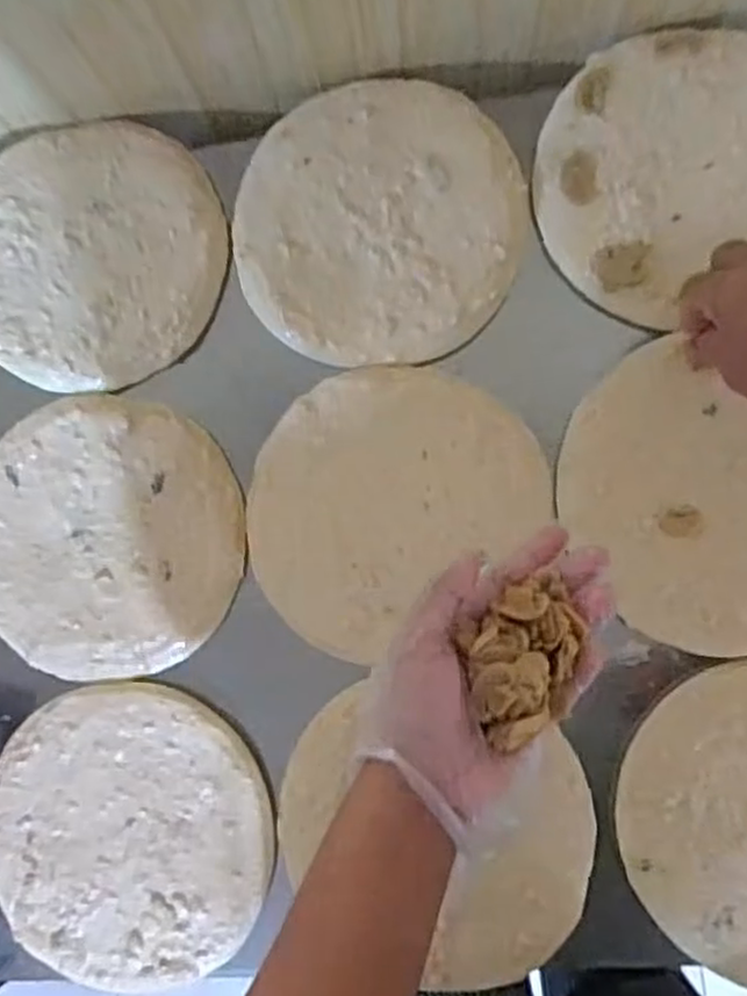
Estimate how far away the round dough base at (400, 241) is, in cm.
54.9
